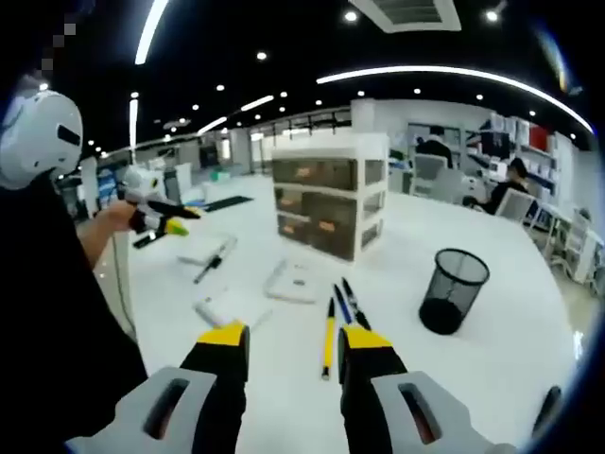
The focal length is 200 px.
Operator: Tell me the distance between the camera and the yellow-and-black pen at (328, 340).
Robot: Approx. 0.22 m
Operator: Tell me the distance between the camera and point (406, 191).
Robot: Approx. 2.51 m
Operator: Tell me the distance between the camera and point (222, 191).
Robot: Approx. 1.26 m
